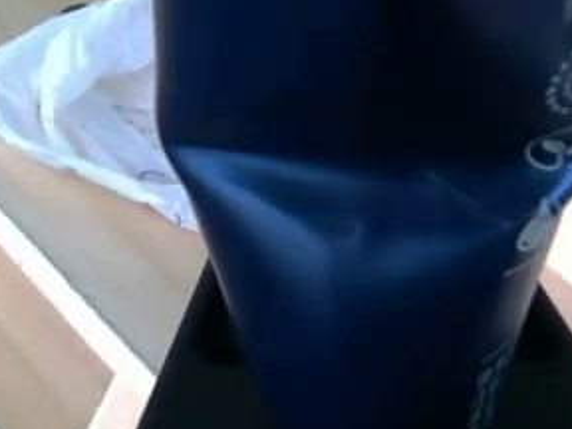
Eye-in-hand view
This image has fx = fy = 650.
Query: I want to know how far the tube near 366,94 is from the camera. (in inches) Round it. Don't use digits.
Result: Two inches.
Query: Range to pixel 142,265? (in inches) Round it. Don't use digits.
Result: Fifteen inches.
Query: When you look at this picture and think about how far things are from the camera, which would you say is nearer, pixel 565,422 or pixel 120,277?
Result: Pixel 565,422.
